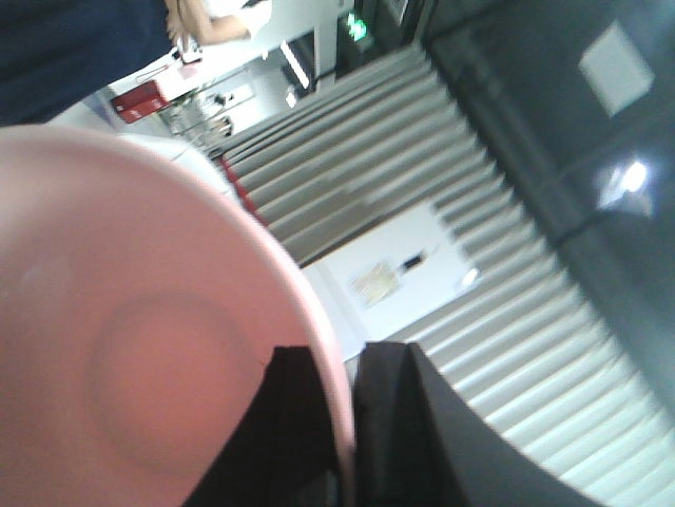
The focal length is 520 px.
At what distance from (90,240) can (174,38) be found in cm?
189.2

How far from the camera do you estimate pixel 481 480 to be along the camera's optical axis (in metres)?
0.069

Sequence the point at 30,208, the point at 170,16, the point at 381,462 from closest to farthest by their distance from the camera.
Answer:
the point at 381,462 < the point at 30,208 < the point at 170,16

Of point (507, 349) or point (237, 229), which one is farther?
point (507, 349)

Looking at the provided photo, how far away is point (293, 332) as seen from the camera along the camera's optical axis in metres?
0.132

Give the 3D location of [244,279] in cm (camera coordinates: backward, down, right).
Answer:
(-13.6, 1.0, -2.4)

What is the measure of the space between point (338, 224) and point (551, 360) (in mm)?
1645

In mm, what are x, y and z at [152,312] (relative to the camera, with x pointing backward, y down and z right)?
(-157, 21, -55)

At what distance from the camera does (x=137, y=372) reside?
0.521 ft

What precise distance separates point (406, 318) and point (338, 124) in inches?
65.57

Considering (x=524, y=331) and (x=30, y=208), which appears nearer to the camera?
(x=30, y=208)

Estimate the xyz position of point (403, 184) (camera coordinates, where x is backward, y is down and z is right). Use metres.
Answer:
(-3.670, -0.403, 0.487)

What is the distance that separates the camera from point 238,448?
0.272ft

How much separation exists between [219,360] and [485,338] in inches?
132.27

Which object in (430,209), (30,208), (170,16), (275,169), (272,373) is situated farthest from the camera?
(275,169)

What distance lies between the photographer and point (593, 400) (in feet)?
10.484

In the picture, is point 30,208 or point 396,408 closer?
point 396,408

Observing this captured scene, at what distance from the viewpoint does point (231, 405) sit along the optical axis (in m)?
0.153

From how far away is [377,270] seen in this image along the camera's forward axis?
2.935 m

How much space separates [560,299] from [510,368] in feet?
1.765

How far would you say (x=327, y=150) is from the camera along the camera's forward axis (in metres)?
3.776

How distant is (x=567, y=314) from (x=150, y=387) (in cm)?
350.8

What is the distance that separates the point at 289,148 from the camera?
151.12 inches
